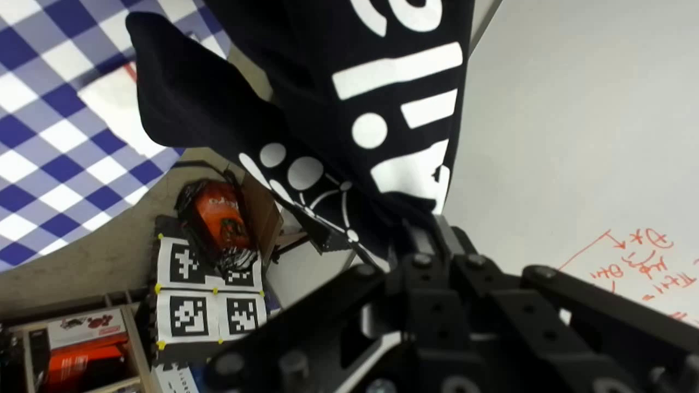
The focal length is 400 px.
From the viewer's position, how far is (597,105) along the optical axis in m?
0.955

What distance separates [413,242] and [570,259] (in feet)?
3.280

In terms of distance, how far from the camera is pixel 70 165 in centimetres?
61.2

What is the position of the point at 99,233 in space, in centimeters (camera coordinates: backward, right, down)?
(-161.2, -100.3, 14.7)

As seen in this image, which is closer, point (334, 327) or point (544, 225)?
point (334, 327)

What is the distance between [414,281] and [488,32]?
3.936 ft

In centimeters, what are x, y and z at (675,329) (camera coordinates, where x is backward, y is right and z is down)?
(-9.7, 7.9, 3.2)

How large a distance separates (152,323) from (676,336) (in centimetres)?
181.8

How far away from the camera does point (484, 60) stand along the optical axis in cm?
116.1

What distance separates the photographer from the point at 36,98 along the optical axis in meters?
0.533

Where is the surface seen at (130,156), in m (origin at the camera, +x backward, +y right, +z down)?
(-0.656, -0.358, -0.065)

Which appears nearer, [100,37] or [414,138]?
[414,138]

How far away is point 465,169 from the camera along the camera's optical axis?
3.970 ft

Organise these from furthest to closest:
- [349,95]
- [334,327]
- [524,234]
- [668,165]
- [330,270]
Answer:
[330,270], [524,234], [668,165], [349,95], [334,327]

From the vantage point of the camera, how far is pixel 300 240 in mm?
1879

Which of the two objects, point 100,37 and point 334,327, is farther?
point 100,37

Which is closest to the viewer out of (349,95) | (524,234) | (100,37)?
(349,95)

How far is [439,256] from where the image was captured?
13.9 centimetres

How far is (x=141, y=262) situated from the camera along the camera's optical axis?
1824 mm

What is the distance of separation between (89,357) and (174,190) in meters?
0.726

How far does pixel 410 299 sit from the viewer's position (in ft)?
0.336

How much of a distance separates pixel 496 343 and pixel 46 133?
0.672 m

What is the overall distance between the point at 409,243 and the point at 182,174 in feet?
5.411
